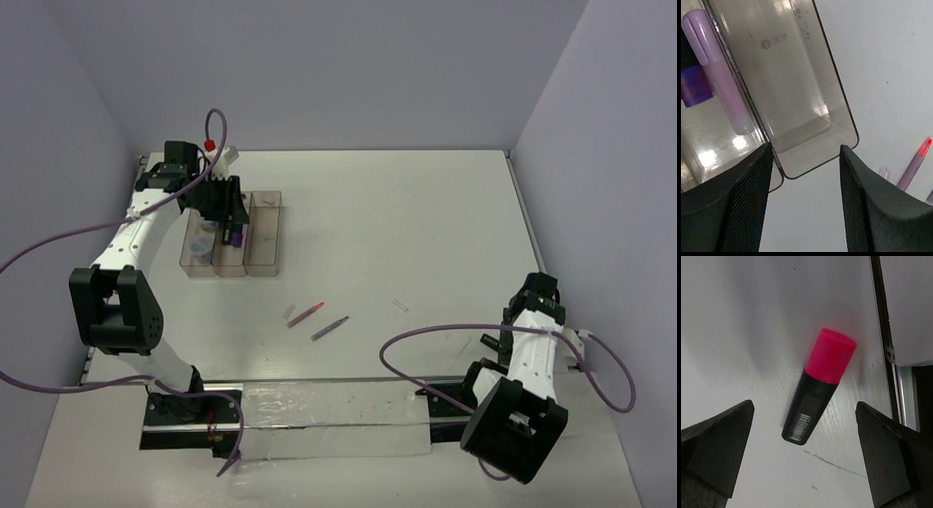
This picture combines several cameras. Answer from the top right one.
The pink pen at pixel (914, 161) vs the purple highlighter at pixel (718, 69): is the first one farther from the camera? yep
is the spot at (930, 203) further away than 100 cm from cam nope
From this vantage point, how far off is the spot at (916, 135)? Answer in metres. 0.367 m
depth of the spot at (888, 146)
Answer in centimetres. 35.7 cm
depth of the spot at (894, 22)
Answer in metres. 0.317 m
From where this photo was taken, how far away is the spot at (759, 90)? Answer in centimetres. 29.0 cm
